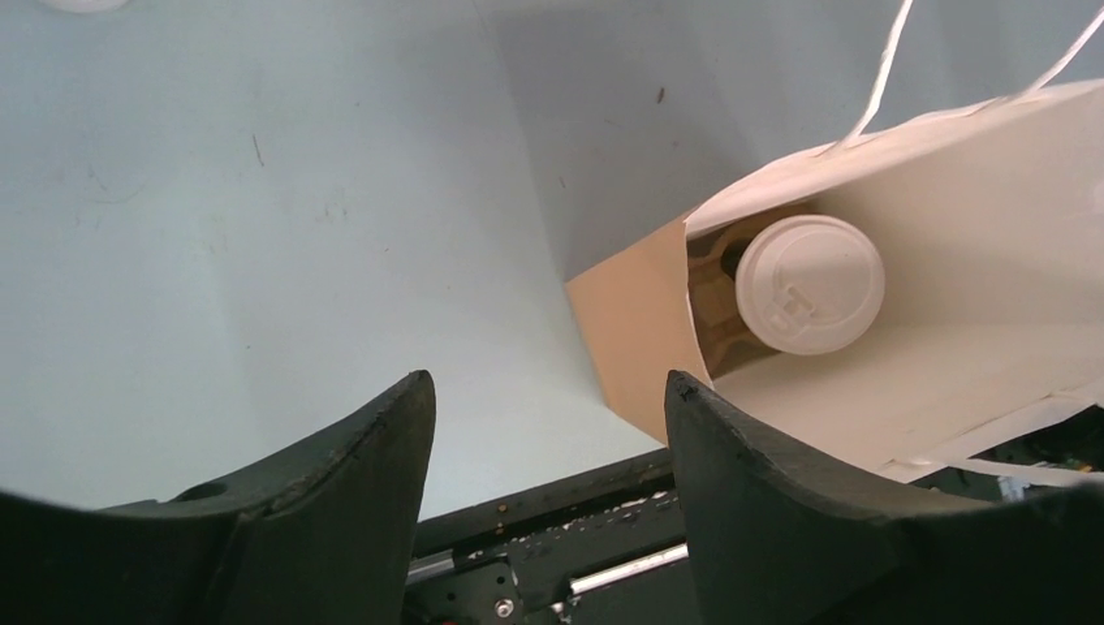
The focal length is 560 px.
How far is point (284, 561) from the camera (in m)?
0.066
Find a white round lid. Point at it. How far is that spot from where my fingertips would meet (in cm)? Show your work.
Where the fingertips would meet: at (549, 381), depth ≈ 14.9 cm
White round lid: at (810, 272), depth ≈ 35.0 cm
Forward = object depth − fingertip depth = 35.0 − 14.9 = 20.1 cm
Right of the fingertips ≈ 16.2 cm
Down from the fingertips ≈ -4.4 cm
Distance = √(forward² + right² + down²) = √(20.1² + 16.2² + (-4.4)²) = 26.2 cm
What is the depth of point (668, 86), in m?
0.481
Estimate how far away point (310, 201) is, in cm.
43.6
